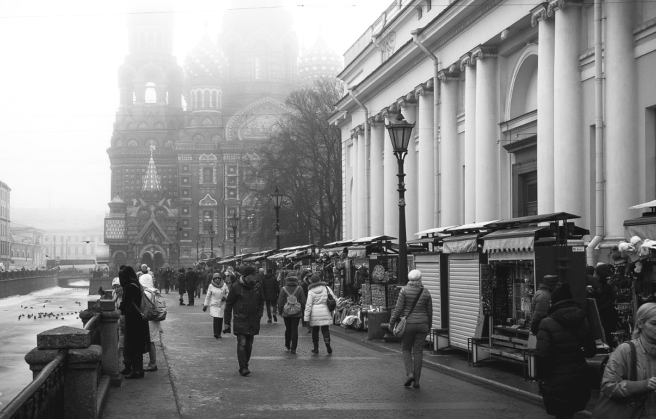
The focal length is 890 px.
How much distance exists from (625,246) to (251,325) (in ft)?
19.9

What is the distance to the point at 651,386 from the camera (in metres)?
5.74

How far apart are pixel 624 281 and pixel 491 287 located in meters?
3.51

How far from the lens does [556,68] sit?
2112 cm

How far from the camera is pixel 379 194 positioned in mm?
41391

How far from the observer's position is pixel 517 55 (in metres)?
25.5

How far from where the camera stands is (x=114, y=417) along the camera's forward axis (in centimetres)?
1052

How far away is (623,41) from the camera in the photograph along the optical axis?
18.6 meters

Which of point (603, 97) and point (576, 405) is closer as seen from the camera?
point (576, 405)

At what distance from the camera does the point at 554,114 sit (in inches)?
850

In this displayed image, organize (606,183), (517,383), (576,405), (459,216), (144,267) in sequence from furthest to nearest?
(459,216)
(144,267)
(606,183)
(517,383)
(576,405)

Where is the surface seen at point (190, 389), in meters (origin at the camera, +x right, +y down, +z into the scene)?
(-1.98, 2.60, 12.88)

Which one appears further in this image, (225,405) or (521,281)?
(521,281)

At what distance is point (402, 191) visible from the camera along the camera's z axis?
19958mm

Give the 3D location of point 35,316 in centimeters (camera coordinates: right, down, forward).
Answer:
(-1500, 549, 4554)

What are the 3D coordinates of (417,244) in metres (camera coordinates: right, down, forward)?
(2.46, 0.95, 24.59)

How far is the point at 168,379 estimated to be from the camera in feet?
45.9

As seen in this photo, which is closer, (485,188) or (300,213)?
(485,188)

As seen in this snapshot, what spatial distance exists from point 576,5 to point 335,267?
41.7 ft

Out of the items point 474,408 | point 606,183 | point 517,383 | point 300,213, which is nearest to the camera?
point 474,408

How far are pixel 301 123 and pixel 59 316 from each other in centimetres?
2096

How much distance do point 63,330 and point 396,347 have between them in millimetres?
12594

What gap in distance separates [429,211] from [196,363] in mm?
18179
